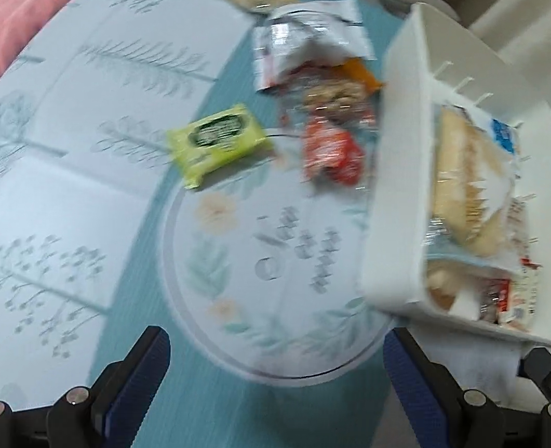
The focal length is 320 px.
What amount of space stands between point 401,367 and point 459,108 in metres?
0.383

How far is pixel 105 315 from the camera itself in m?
0.197

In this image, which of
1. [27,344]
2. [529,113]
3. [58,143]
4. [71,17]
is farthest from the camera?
[529,113]

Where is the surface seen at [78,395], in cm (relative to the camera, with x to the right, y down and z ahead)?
(-5.4, 4.6, 6.6)

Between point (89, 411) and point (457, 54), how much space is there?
44.6 cm

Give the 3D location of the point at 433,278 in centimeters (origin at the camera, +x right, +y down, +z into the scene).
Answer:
(12.8, 4.3, 23.5)

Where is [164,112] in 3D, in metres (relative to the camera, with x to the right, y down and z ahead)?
(-0.092, -0.095, 0.247)

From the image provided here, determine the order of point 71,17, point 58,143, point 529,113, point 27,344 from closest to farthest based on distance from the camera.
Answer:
point 27,344 → point 58,143 → point 71,17 → point 529,113

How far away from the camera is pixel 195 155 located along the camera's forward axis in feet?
0.741

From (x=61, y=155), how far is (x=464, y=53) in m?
0.437

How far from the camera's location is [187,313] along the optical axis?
0.699 feet

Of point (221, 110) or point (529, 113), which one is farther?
point (529, 113)

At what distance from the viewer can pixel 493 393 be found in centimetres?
26.6

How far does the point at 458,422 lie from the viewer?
0.060 m

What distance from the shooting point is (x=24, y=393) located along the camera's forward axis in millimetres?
161

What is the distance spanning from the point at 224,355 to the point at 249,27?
314 mm

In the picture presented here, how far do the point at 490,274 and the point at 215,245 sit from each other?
23.6cm

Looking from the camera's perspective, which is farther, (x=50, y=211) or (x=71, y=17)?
(x=71, y=17)

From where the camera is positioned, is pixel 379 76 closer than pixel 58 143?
No

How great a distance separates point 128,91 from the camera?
244 mm

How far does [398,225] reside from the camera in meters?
0.209

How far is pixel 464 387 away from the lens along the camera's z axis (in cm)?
25.7

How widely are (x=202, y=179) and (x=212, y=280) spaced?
77 mm
